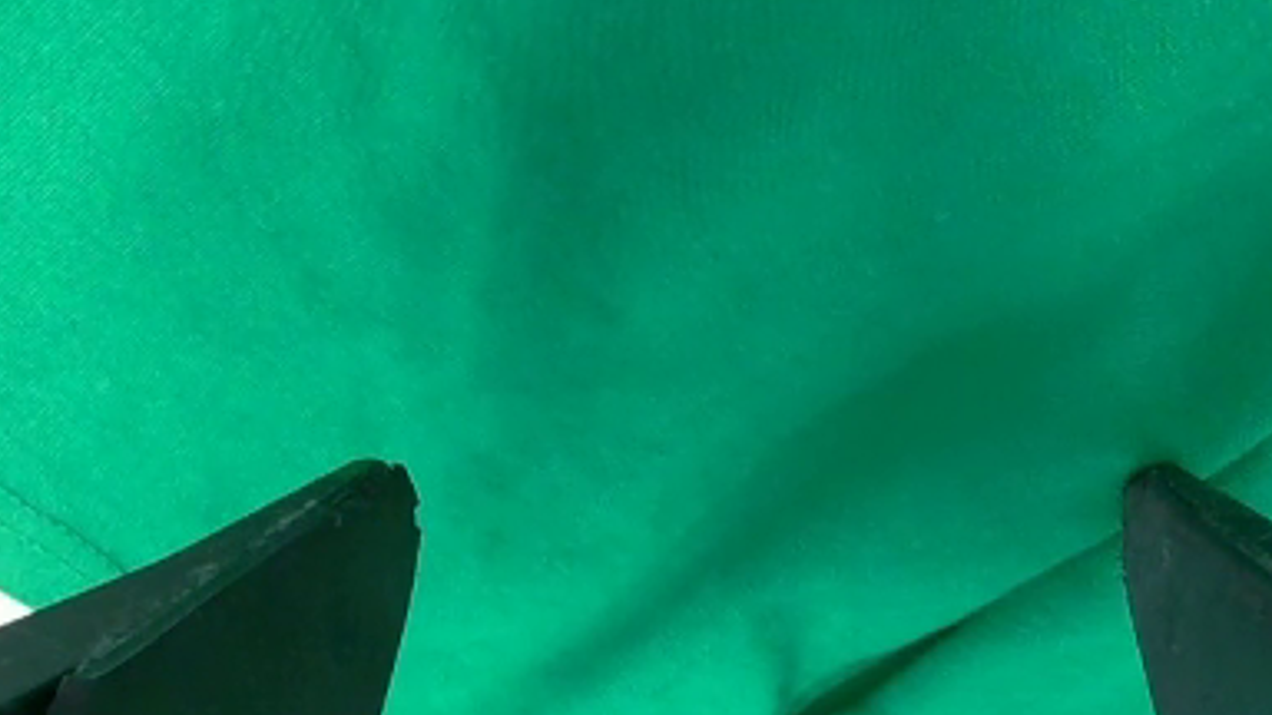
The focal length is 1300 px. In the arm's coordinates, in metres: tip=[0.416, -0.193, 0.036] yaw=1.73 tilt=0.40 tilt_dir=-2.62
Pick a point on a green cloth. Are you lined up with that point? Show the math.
Green cloth: at (773, 51)
Spot straight below the gripper: (787, 398)
Gap right in the image ≈ 0.000 m
Gap up in the image ≈ 0.046 m
Image right, in the arm's axes = (cos(yaw), sin(yaw)) = (cos(1.73), sin(1.73)) = (-0.159, 0.987)
Image up, in the arm's axes = (-sin(yaw), cos(yaw)) = (-0.987, -0.159)
Move = gap right × image right + gap up × image up = 0.000 × (-0.159, 0.987) + 0.046 × (-0.987, -0.159) = (-0.045, -0.007) m
Target = tip + move = (0.416, -0.193) + (-0.045, -0.007) = (0.371, -0.200) m
Distance to move = √((-0.045)² + (-0.007)²) = 0.046 m
Lined up (within 0.02 m)? 0.046 ≥ 0.02, so no
